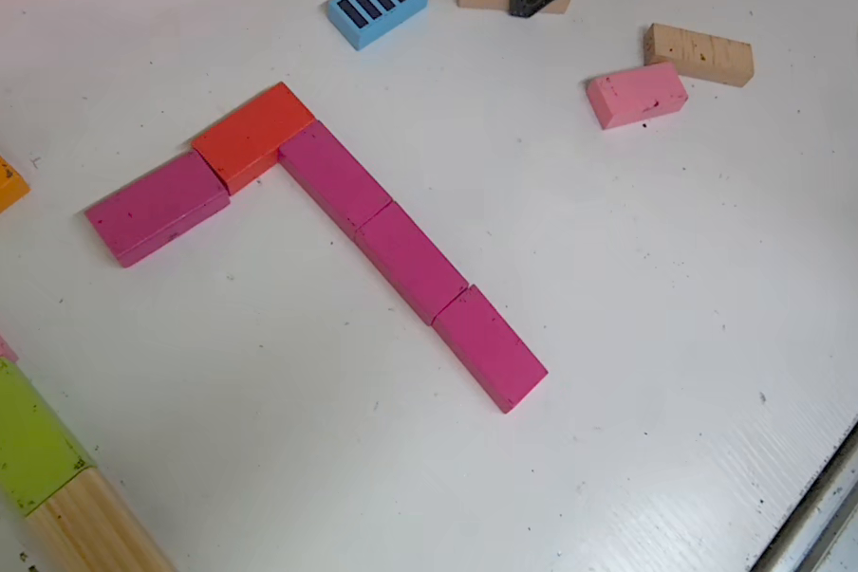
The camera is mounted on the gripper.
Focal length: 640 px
Which is nearer in depth, the magenta block at [152, 213] or the lime green block at [0, 415]? the lime green block
I'd like to know the width of the magenta block at [152, 213]. Roughly is fine. 0.03 metres
What's the as-the-crow-flies distance from the magenta block at [152, 213] to the lime green block at [0, 415]? Roughly is fine. 0.10 metres
